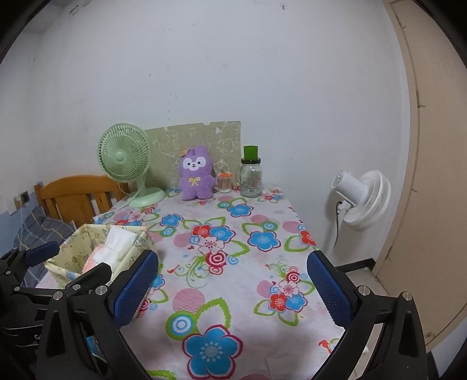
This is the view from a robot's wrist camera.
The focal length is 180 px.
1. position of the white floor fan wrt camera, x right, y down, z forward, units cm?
(56.4, -0.5, 63.3)
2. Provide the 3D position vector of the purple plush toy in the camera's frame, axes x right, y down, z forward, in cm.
(-14.2, -10.0, 67.4)
